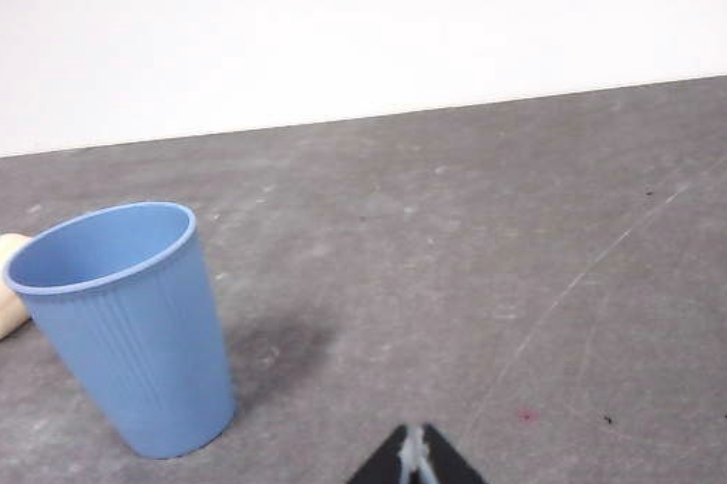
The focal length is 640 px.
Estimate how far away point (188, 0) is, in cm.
70.0
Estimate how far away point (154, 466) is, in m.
0.315
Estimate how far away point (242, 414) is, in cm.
33.6
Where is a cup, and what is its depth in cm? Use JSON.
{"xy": [111, 282], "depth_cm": 24.9}
